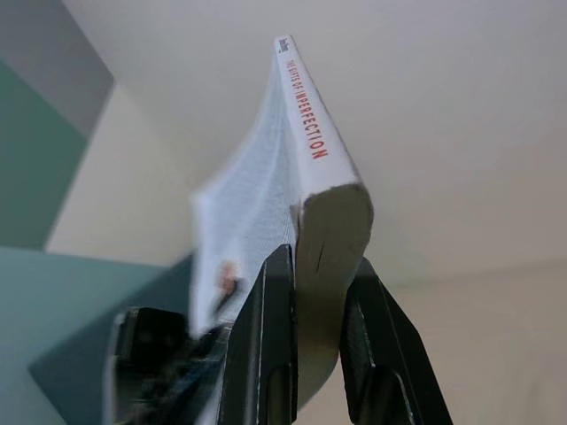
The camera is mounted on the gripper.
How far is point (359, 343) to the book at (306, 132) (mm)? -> It comes to 48 mm.
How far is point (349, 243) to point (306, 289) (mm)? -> It comes to 14 mm.
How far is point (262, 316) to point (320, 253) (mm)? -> It comes to 17 mm.
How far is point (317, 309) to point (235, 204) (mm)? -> It comes to 141 mm.
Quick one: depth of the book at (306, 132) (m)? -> That's 0.086 m.
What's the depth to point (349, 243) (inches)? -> I'd estimate 2.8 in.
